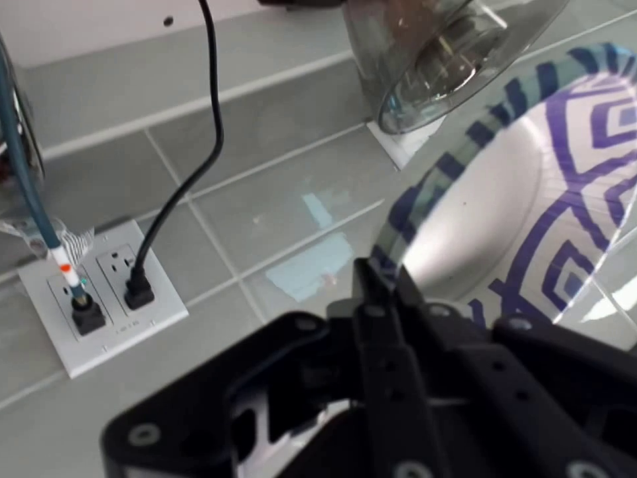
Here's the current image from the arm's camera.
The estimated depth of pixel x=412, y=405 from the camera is 3 inches.
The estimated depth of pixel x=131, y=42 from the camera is 22 inches.
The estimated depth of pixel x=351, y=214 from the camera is 23 inches.
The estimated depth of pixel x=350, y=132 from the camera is 25 inches.
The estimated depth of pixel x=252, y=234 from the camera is 21 inches.
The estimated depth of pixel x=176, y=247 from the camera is 19 inches.
